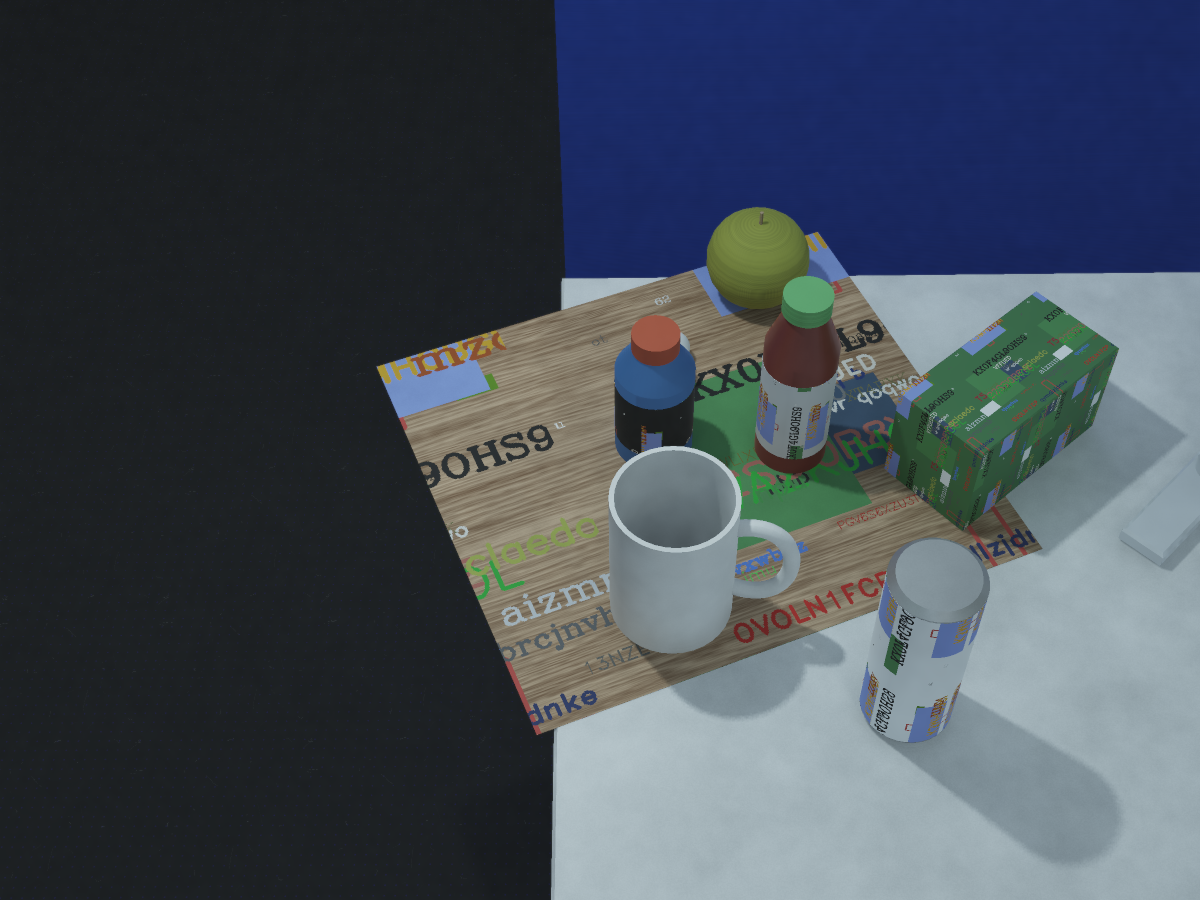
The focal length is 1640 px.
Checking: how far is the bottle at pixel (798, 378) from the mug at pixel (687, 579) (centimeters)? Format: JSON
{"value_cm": 15.2}

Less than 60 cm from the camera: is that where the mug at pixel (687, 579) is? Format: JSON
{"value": false}

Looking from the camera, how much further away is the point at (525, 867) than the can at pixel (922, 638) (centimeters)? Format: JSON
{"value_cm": 73.6}

